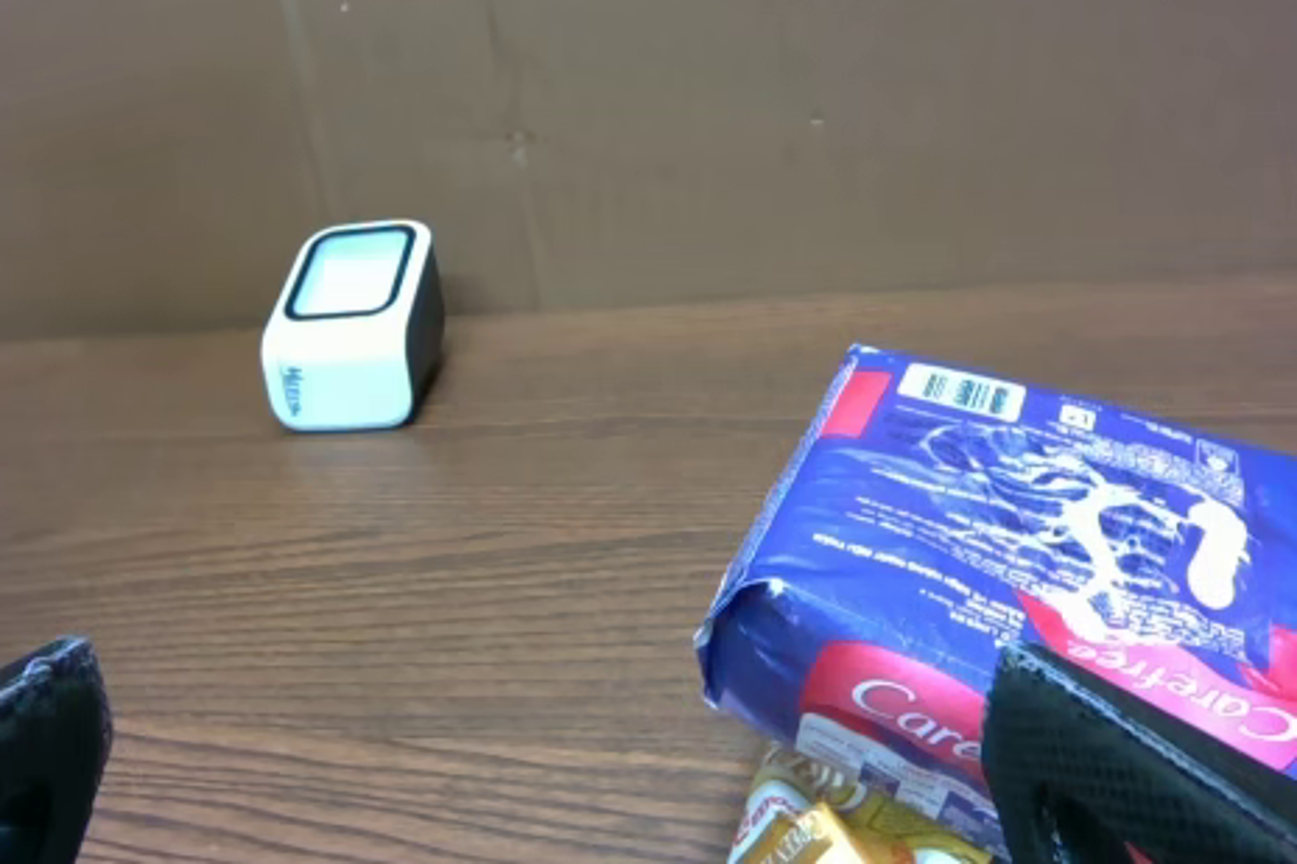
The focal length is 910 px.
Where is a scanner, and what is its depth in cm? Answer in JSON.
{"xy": [356, 322], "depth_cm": 52.5}
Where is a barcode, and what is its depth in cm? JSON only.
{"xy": [974, 390], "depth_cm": 26.4}
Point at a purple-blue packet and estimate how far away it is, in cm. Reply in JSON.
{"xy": [1052, 560], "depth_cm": 21.0}
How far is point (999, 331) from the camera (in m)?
0.532
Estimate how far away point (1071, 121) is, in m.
0.543
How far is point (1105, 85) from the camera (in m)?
0.530
